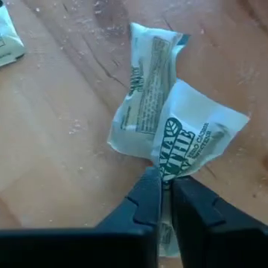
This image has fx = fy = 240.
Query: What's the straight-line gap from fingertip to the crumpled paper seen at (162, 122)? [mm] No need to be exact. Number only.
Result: 24
